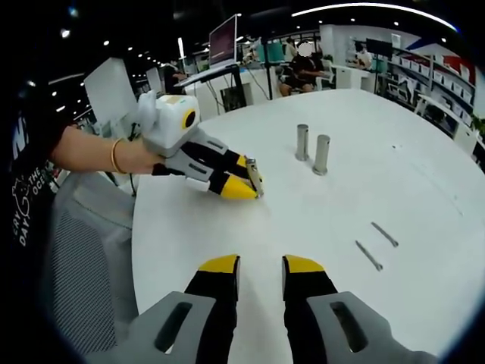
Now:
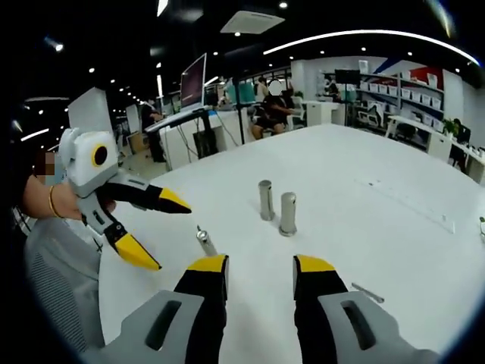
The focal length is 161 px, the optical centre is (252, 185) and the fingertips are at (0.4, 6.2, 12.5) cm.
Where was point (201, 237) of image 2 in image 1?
[249, 163]
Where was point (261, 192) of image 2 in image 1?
[299, 134]
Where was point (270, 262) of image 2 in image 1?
[303, 199]
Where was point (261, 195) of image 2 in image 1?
[298, 136]
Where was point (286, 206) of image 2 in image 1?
[321, 147]
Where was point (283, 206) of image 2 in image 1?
[318, 146]
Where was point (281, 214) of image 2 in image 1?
[315, 154]
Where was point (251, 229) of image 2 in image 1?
[287, 166]
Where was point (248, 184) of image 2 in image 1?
[282, 133]
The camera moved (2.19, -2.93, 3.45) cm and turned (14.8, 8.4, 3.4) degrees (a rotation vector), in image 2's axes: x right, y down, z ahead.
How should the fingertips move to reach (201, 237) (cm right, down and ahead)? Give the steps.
Match in image 1: (249, 163)
Lens distortion: too large to triangulate
Depth by eye: about 15.7 cm
Right of the camera: about -5.3 cm
Down from the camera: about 5.5 cm
Offset = (right, down, depth) - fingertips = (-5.3, 5.5, 15.7) - (0.4, 6.2, 12.5) = (-5.7, -0.7, 3.2) cm
Would the fingertips close on that exact spot? no
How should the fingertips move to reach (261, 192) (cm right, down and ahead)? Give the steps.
Match in image 1: (299, 134)
Lens distortion: too large to triangulate
Depth by eye: about 23.8 cm
Right of the camera = (x - centre x) * depth / focal length = (261 - 252) * 23.8 / 161 = 1.3 cm
Down from the camera = (y - centre y) * depth / focal length = (192 - 185) * 23.8 / 161 = 1.0 cm
Offset = (right, down, depth) - fingertips = (1.3, 1.0, 23.8) - (0.4, 6.2, 12.5) = (0.9, -5.2, 11.3) cm
Would the fingertips close on that exact spot? no
